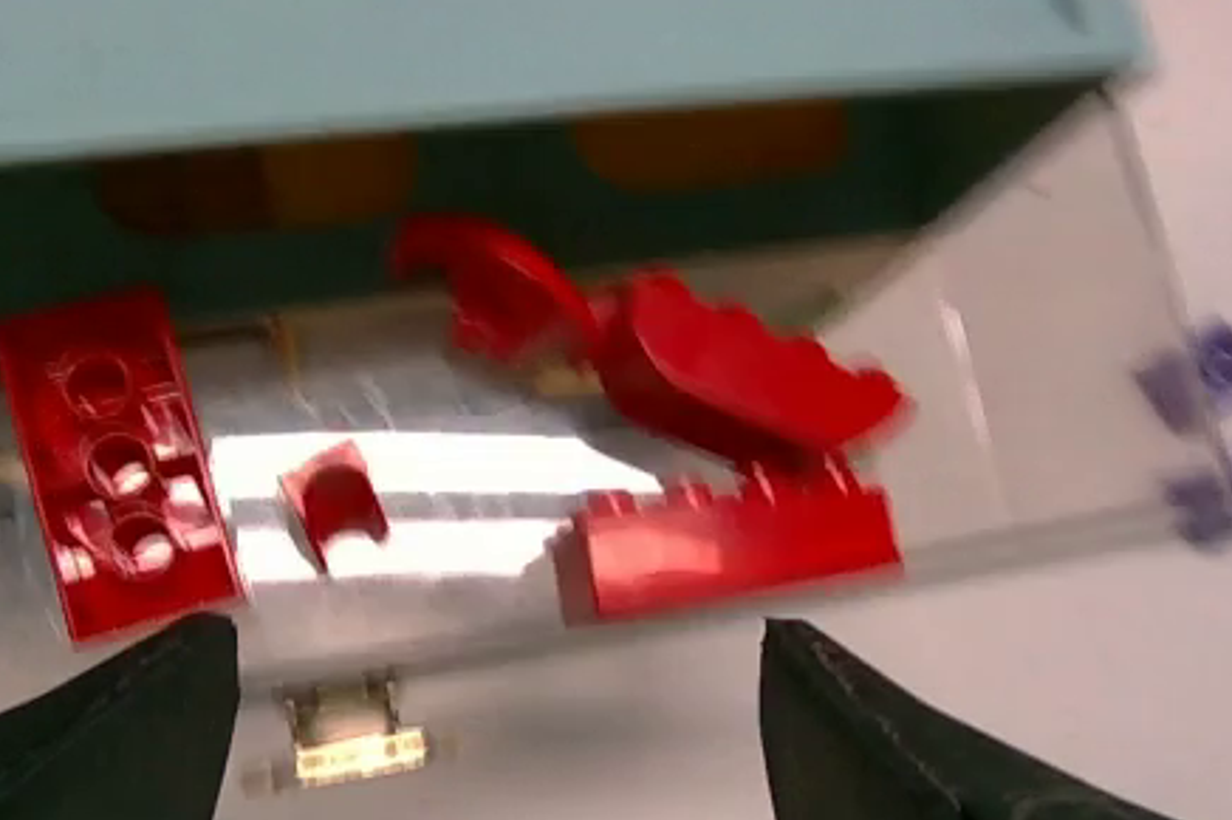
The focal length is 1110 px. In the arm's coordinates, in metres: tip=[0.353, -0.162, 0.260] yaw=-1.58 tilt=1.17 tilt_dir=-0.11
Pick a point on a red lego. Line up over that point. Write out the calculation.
Red lego: pixel (91, 371)
Spot straight below the gripper: (358, 752)
Gap right in the image ~ -0.067 m
Gap up in the image ~ 0.059 m
Image right, in the arm's axes = (cos(yaw), sin(yaw)) = (cos(-1.58), sin(-1.58)) = (-0.009, -1.000)
Image up, in the arm's axes = (-sin(yaw), cos(yaw)) = (1.000, -0.009)
Move = gap right * image right + gap up * image up = -0.067 * (-0.009, -1.000) + 0.059 * (1.000, -0.009) = (0.060, 0.066) m
Goal = tip + move = (0.353, -0.162) + (0.060, 0.066) = (0.413, -0.096) m
Distance to move = sqrt(0.060**2 + 0.066**2) = 0.089 m
Lined up already (within 0.02 m)? 0.089 >= 0.02, so no
